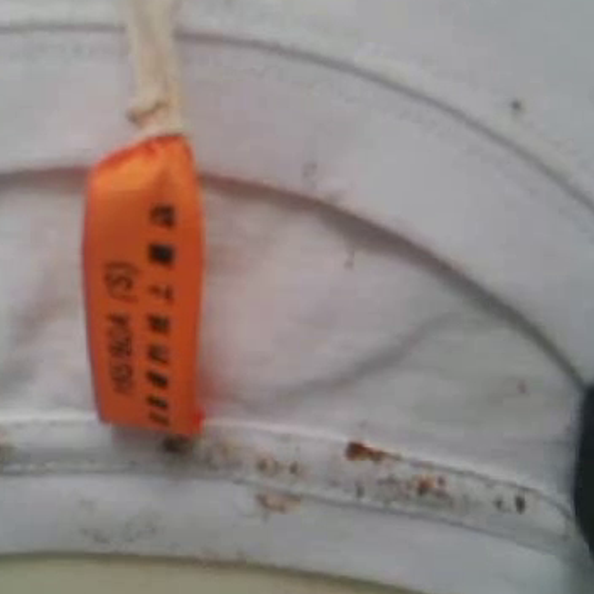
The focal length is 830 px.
Is the orange tag at x=151, y=287 on the gripper's right or left side?
Answer:
To bring the tool in line with the orange tag at x=151, y=287, nudge it left.
In the approach direction, what's the distance between the fingertips and the collar at x=415, y=137?
Answer:
Moving straight along its axis, the tool tip reaches the level of the collar at x=415, y=137 after 1.1 cm.
The collar at x=415, y=137 — how much sideways and how much up or down to line up?
Answer:
To point right at the collar at x=415, y=137, I need to shift 2.2 cm to the right and 4.4 cm up.
